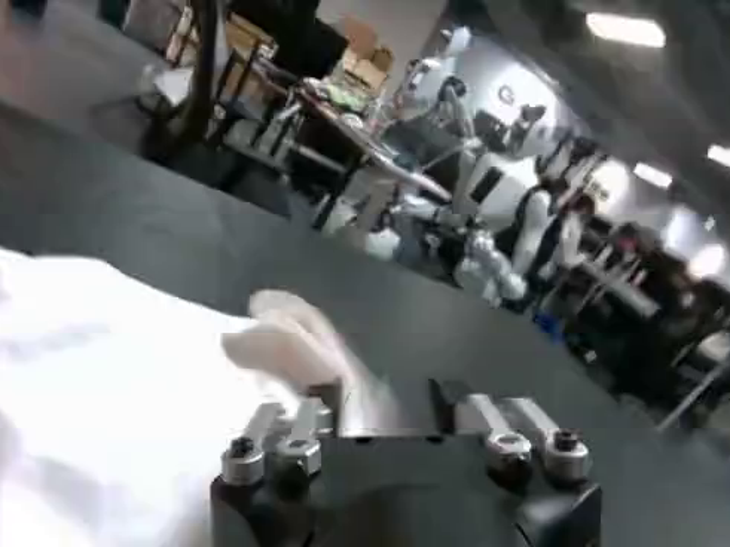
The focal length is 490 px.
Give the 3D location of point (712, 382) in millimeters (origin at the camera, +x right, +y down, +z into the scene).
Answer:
(2831, 890, 3960)

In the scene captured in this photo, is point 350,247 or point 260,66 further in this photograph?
point 260,66

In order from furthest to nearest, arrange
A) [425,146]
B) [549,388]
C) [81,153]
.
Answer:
[425,146] → [549,388] → [81,153]

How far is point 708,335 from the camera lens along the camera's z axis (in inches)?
154.62

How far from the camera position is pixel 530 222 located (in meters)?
2.20

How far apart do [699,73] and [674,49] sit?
359mm

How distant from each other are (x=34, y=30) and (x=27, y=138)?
4207 millimetres

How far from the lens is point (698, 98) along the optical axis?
16.621 ft

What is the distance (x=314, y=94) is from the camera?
237.1cm

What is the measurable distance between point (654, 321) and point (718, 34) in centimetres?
307.0

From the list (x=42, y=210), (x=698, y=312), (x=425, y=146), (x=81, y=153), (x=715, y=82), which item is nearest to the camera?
(x=42, y=210)

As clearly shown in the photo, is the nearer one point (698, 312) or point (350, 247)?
point (350, 247)

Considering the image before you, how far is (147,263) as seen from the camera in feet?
1.18

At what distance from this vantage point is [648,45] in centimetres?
521.1

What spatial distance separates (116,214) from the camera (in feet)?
1.30

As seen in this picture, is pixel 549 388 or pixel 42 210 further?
pixel 549 388

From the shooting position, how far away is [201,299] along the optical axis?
0.36 meters

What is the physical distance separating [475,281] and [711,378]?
2.90 metres

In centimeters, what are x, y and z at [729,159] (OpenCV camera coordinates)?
(376.3, -117.4, 503.0)

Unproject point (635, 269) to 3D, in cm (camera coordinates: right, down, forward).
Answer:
(242.7, -3.3, 438.0)

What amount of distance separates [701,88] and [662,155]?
72.4cm

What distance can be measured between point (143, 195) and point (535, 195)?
1990mm

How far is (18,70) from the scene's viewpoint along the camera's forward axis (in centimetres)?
284.1
